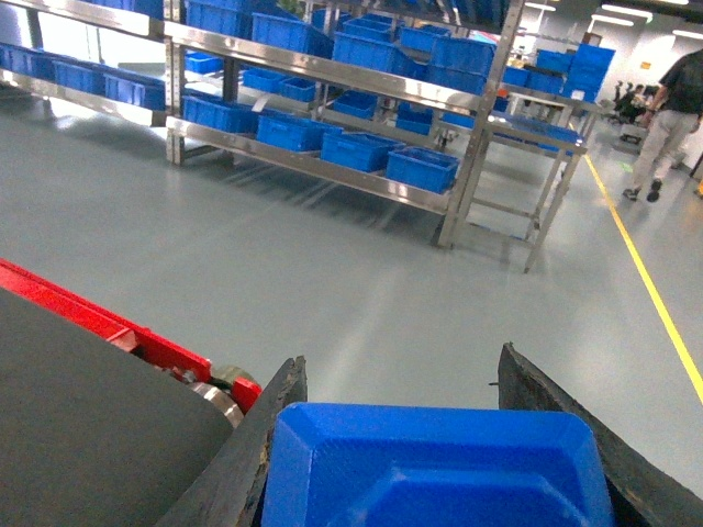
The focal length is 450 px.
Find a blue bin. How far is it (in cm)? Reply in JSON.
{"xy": [349, 463], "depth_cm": 5.9}
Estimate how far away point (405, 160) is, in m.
2.50
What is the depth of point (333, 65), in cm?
235.7
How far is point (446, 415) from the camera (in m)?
0.07
